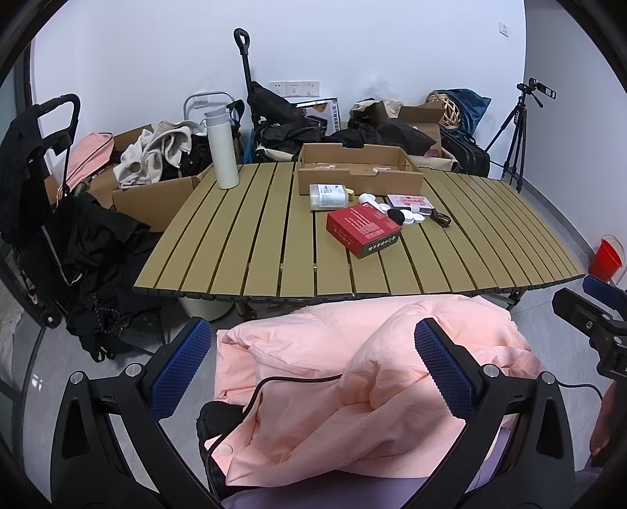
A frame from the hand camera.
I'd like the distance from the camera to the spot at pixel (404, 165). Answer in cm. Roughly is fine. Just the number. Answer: 66
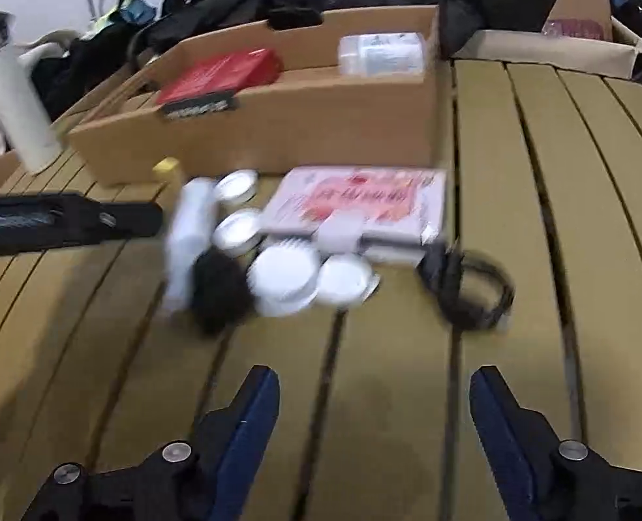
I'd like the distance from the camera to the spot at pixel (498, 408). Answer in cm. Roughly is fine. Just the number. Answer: 9
